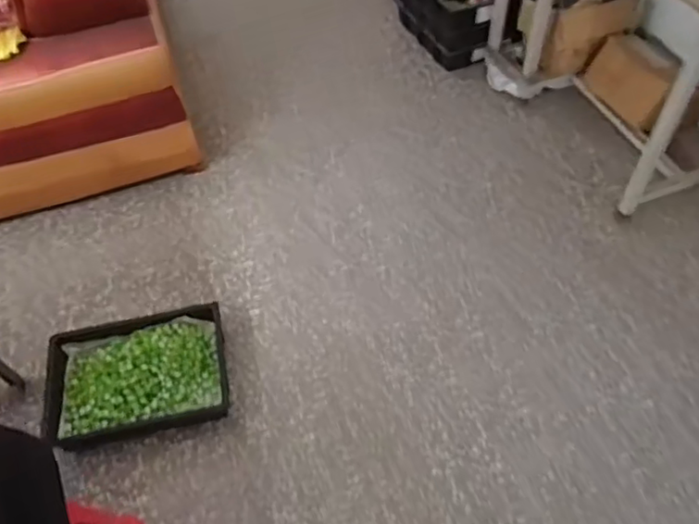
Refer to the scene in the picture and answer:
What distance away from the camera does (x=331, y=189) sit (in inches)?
71.81

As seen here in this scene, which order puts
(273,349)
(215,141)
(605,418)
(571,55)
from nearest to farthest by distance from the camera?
(605,418)
(273,349)
(571,55)
(215,141)

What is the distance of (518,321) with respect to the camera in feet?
4.932

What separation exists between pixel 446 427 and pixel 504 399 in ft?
0.501

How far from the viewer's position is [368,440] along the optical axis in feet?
4.539

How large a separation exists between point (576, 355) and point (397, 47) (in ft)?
4.076

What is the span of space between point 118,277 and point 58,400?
382 millimetres

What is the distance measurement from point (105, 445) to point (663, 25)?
1.812m

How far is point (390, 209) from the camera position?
5.748 feet

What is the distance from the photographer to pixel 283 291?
5.323 ft

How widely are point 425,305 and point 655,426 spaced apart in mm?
588

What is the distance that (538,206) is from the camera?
168.7 centimetres

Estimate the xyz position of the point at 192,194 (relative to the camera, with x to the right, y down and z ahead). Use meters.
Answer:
(-0.484, -0.206, 1.816)

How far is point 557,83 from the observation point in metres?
1.805

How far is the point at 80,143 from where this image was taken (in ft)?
5.500

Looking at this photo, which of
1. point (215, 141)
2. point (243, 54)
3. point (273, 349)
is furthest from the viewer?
point (243, 54)

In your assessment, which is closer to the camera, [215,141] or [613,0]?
[613,0]

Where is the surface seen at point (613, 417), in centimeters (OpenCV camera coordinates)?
(58.2, 34.3, 133.4)

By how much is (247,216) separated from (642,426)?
3.807 feet

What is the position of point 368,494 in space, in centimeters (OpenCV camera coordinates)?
(4.0, 51.3, 131.6)

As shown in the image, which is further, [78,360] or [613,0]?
[613,0]

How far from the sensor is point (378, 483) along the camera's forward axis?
4.355 feet

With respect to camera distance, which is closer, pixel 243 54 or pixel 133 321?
pixel 133 321
